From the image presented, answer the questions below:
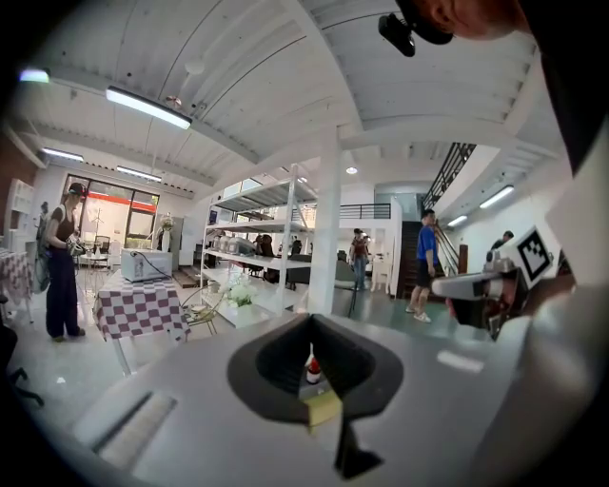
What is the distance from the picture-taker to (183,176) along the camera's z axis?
2695mm

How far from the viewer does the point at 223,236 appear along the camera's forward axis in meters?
2.113

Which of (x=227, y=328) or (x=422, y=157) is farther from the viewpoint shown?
(x=422, y=157)

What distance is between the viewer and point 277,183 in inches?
55.71

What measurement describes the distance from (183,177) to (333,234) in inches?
153.94

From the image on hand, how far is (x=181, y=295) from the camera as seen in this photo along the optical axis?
2336 mm

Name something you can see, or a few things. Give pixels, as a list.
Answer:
- bottle (311, 372)

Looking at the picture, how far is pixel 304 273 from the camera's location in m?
2.014

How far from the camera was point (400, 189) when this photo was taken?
6.921 metres

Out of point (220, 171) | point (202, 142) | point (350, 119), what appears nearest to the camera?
point (350, 119)

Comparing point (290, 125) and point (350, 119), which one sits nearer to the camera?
point (350, 119)

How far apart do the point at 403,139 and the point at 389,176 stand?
20.189ft

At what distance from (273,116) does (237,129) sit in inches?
25.75

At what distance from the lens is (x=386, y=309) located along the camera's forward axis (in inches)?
87.31

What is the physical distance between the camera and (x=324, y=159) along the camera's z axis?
5.436 ft

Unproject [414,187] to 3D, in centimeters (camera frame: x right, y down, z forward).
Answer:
(586.6, -303.8, 653.9)

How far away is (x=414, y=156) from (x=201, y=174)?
829.2 centimetres

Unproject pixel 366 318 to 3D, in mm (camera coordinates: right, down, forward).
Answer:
(887, 1129, 1918)
